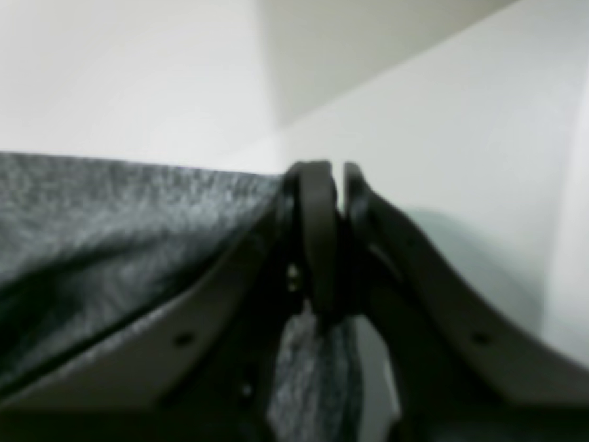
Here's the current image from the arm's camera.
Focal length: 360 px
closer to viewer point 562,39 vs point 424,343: point 424,343
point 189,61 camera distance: 16.2 cm
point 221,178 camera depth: 13.5 cm
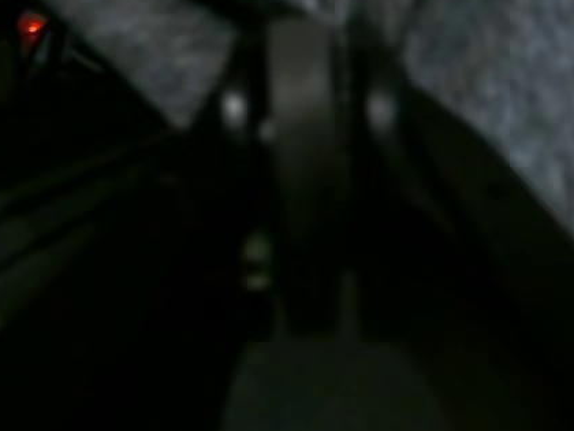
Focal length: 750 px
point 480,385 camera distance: 7.7 cm
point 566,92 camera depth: 11.3 cm
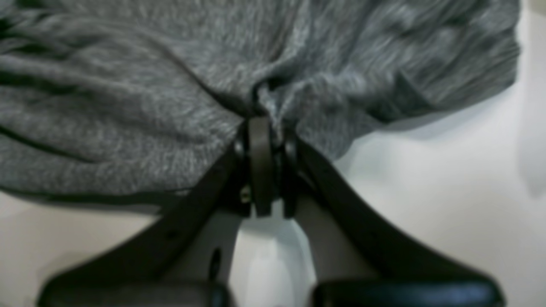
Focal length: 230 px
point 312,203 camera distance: 7.9 cm
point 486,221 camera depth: 17.6 cm
